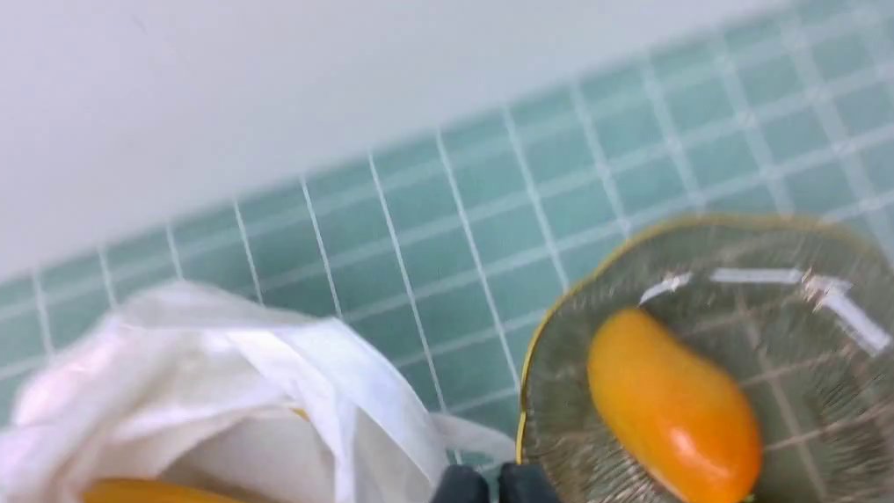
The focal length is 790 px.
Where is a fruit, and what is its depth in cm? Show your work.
Pixel: (672, 405)
Edges: (597, 332), (752, 487)
Size in pixels = sqrt((752 - 597)^2 + (487 - 332)^2) = 219 px
Physical size ≈ 11.5 cm
Depth = focal length * physical size / size in pixels = 790 * 11.5 / 219 = 41.5 cm
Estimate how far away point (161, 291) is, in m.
0.423
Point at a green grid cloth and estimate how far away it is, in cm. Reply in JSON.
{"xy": [836, 111], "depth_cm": 51.0}
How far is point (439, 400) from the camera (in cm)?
48.0
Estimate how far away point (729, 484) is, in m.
0.396
